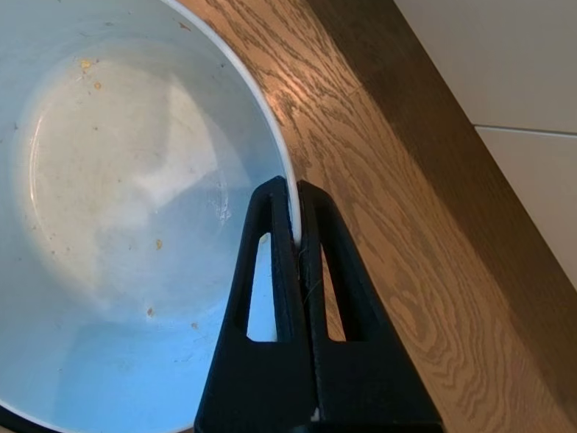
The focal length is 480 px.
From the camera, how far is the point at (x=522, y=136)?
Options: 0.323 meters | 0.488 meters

0.488 meters

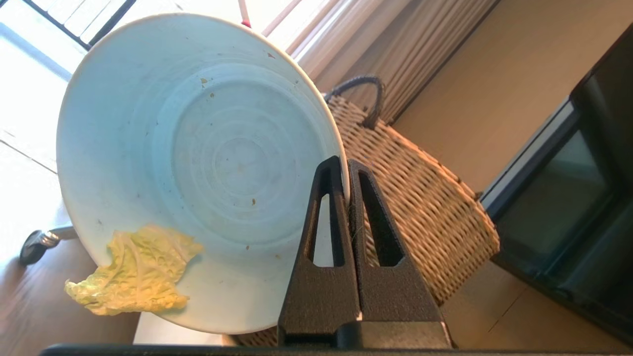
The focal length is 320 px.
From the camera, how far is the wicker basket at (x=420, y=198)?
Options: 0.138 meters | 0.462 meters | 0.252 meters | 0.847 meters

0.462 meters

